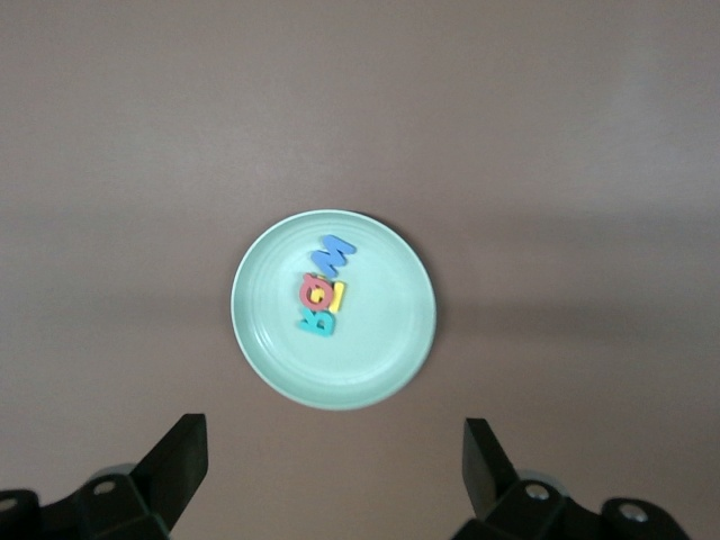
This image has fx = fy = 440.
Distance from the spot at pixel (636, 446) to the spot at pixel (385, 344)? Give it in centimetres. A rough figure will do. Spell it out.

twenty-eight centimetres

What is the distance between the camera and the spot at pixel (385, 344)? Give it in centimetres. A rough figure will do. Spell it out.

forty-four centimetres

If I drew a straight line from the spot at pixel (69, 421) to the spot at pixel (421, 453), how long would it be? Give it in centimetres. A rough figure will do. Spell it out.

forty-one centimetres

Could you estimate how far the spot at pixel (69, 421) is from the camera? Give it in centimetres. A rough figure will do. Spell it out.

fifty-one centimetres

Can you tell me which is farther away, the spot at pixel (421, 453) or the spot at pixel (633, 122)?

the spot at pixel (421, 453)

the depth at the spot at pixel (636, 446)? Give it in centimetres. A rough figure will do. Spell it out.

forty-four centimetres

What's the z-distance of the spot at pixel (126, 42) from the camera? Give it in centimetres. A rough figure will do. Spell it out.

forty-two centimetres

